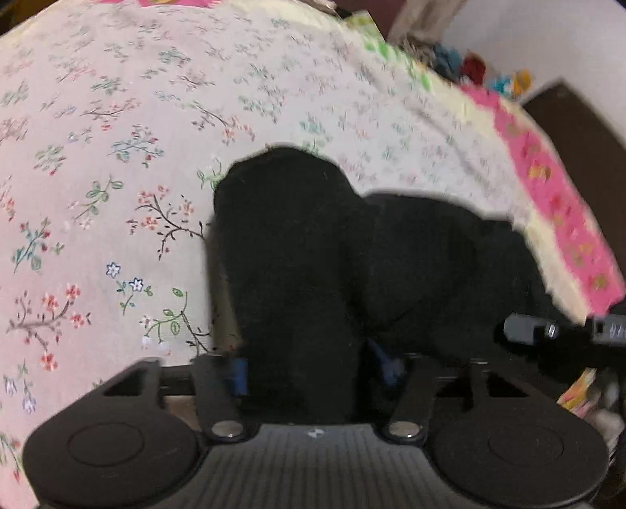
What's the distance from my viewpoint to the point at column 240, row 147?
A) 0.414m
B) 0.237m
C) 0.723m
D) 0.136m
B) 0.237m
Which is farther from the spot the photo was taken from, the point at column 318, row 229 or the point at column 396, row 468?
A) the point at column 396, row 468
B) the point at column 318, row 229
B) the point at column 318, row 229
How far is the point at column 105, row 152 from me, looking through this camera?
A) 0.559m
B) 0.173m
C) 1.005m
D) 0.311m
B) 0.173m
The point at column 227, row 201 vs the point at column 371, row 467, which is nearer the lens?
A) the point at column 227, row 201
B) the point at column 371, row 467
B) the point at column 371, row 467
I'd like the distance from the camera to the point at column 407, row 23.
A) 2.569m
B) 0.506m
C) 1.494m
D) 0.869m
C) 1.494m
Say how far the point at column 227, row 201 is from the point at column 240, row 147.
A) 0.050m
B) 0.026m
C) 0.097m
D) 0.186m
C) 0.097m
